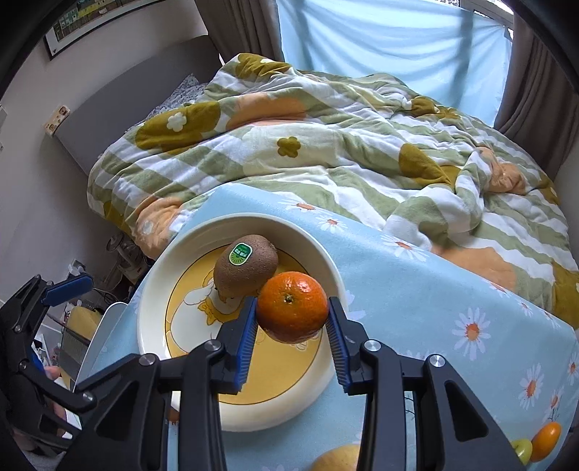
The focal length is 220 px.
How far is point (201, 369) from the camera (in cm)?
6.4
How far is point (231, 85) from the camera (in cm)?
71.9
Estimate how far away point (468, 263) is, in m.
0.336
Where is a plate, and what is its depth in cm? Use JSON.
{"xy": [181, 311], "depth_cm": 20.6}
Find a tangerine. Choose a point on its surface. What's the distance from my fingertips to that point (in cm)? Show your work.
Where the fingertips would meet: pixel (291, 309), depth ≈ 12.9 cm
Tangerine: pixel (292, 301), depth ≈ 9.9 cm
Ahead = object depth - fingertip depth = 9.9 - 12.9 = -3.0 cm
Right of the fingertips ≈ 0.0 cm
Down from the fingertips ≈ -1.2 cm
Straight-line distance = √(ahead² + right² + down²) = √((-3.0)² + 0.0² + (-1.2)²) = 3.2 cm
